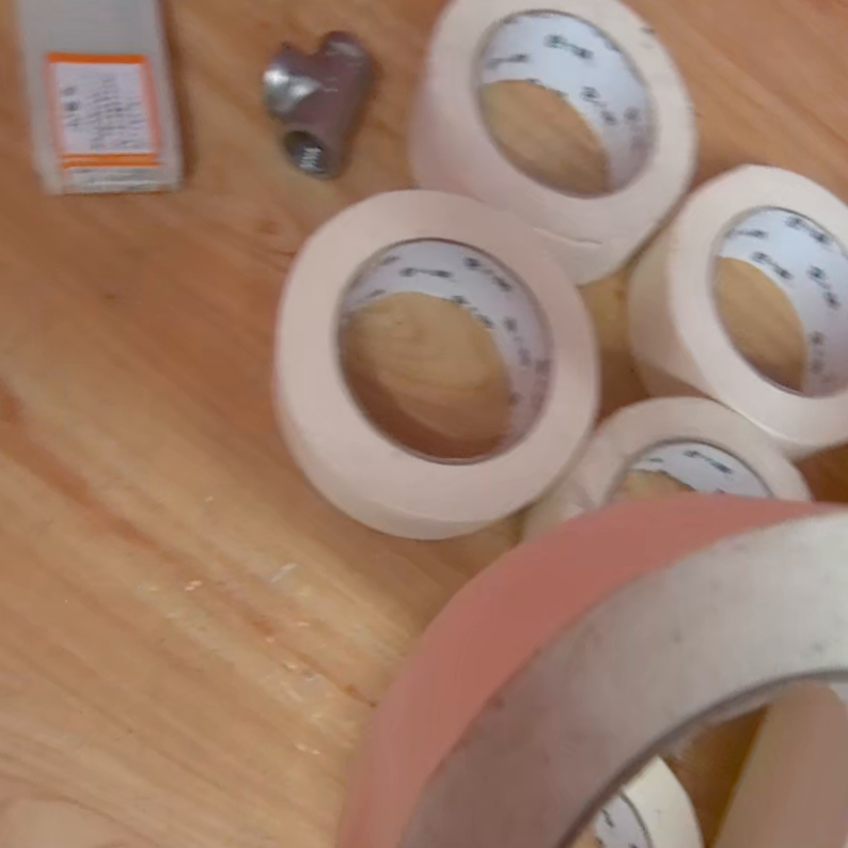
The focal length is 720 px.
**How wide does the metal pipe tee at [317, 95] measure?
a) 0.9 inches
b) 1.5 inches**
b)

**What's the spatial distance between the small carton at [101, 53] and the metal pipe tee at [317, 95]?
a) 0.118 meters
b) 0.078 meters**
b)

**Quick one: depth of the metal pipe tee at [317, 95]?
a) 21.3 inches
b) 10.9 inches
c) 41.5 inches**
b)

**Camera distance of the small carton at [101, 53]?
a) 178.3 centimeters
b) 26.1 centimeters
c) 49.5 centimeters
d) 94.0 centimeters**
b)

